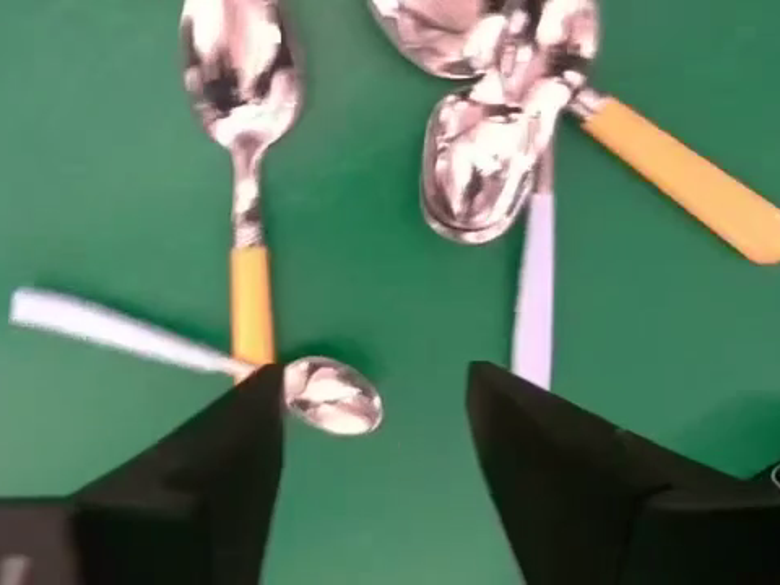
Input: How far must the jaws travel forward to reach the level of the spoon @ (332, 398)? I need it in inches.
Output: Still 3.4 in.
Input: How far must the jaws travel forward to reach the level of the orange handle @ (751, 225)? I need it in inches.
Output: Still 3.6 in.
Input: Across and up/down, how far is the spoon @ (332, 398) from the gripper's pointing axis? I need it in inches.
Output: Go 0.3 in to the left and 2.1 in down.
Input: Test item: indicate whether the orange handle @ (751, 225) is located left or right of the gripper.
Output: Easy: right.
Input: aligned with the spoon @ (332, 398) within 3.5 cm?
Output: No.
